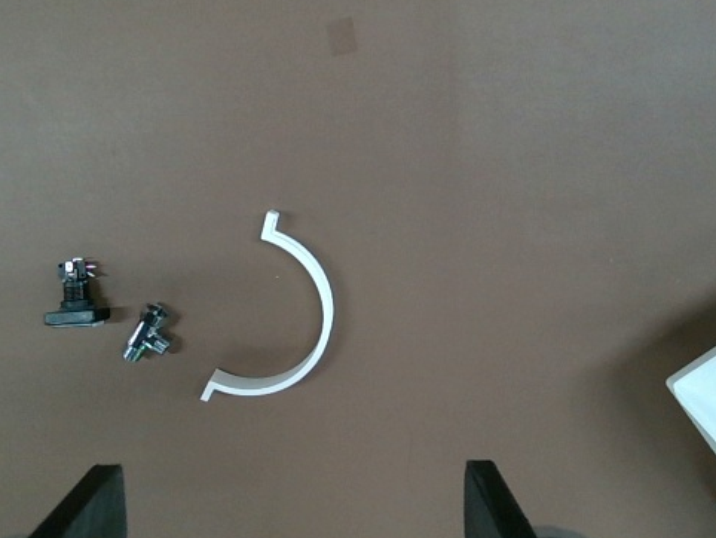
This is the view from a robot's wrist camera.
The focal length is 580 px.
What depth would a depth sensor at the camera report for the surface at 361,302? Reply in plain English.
Roughly 54.8 cm from the viewpoint.
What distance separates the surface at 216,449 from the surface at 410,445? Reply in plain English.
That's roughly 19.7 cm.
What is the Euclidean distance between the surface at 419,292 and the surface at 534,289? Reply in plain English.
10.5 cm
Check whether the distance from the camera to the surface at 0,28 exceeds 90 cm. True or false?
false
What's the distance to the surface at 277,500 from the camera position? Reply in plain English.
I'd estimate 59.2 cm.
